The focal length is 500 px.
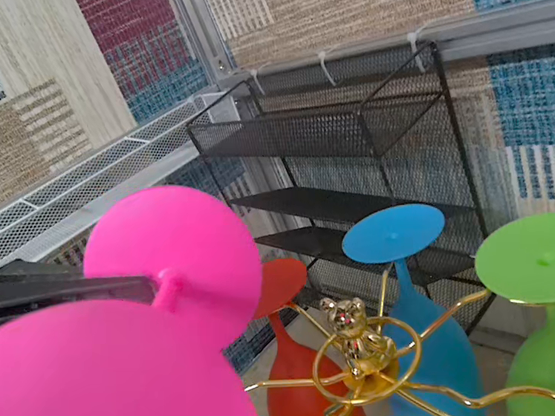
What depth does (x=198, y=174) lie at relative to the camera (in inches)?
32.53

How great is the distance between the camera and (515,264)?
0.952ft

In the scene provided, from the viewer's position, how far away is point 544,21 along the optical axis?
0.422m

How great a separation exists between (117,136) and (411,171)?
420 millimetres

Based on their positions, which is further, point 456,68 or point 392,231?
point 456,68

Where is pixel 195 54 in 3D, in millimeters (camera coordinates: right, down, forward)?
(-130, -221, 817)

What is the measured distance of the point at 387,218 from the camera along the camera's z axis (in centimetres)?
39.4

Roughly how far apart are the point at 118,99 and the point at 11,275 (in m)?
0.563

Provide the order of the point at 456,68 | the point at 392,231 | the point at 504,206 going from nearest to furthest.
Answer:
the point at 392,231
the point at 456,68
the point at 504,206

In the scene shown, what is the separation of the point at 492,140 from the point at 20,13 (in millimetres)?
593

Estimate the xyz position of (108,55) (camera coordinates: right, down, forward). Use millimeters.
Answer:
(-239, -197, 733)

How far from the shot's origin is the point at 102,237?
20.6 centimetres

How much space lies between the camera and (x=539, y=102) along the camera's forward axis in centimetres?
51.0

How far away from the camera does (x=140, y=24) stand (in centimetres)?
76.1

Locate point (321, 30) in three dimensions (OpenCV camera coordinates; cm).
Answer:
(5.4, -20.3, 65.1)

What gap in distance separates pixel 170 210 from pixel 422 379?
0.844ft

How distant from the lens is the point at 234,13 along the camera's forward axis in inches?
29.47

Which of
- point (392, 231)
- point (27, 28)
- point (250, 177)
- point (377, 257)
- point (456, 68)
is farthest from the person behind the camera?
point (250, 177)

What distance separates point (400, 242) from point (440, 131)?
290 millimetres

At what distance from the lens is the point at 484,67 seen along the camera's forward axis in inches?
20.87

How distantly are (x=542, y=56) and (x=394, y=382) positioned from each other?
13.93 inches

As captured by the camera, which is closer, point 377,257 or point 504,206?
point 377,257
